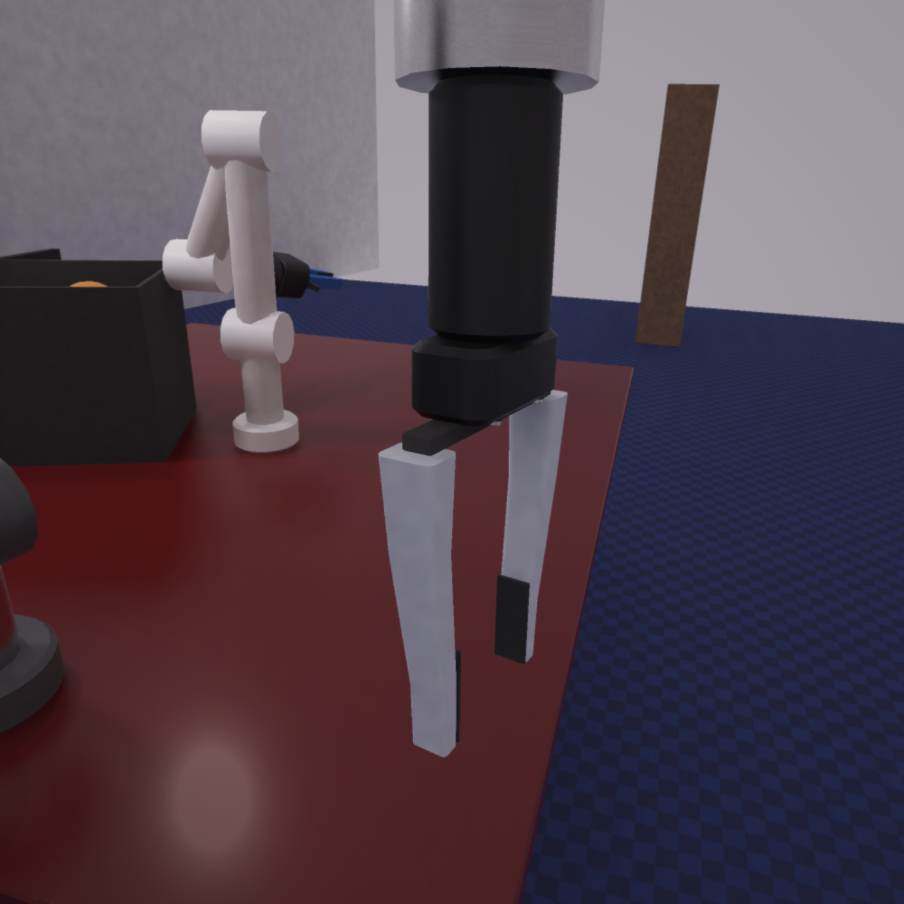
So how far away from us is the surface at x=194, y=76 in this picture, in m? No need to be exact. The camera is 4.2 meters from the surface at x=194, y=76.
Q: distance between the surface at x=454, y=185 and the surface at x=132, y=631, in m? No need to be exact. The distance is about 0.5 meters.
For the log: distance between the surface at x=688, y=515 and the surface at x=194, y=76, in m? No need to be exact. 3.8 meters
